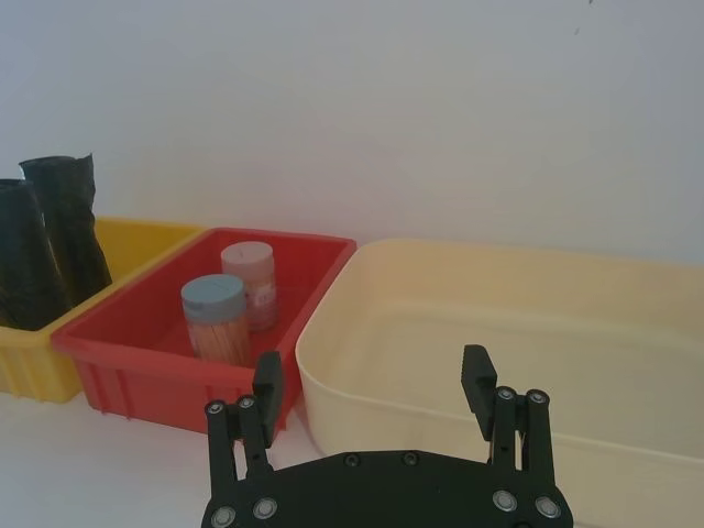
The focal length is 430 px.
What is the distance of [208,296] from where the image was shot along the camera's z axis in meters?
0.333

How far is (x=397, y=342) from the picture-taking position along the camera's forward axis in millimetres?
421

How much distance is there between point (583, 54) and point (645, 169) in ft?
0.420

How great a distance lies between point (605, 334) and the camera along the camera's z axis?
402 mm

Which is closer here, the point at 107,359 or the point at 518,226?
the point at 107,359

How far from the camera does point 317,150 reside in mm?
523

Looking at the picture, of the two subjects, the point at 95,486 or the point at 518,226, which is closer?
the point at 95,486

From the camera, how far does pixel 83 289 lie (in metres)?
0.457

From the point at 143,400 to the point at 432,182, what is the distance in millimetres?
361

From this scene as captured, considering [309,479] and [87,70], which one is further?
[87,70]

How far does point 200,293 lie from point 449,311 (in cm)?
25.4

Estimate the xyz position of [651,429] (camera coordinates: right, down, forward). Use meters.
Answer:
(0.219, 0.122, 0.315)

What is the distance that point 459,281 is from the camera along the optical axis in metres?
0.455

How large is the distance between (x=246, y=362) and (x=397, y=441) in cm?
18.5

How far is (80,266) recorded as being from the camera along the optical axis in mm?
448

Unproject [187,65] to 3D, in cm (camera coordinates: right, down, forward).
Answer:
(-20.4, -24.3, 52.5)

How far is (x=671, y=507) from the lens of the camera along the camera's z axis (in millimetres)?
221

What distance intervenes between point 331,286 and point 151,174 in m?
0.404

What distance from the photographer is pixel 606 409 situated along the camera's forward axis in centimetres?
33.4

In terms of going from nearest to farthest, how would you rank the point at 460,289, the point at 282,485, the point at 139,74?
1. the point at 282,485
2. the point at 460,289
3. the point at 139,74

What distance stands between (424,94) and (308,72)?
0.133 metres

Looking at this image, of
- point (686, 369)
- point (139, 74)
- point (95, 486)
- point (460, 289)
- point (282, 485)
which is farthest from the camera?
point (139, 74)

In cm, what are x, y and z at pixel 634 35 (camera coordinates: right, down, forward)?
(24.9, -20.4, 38.1)
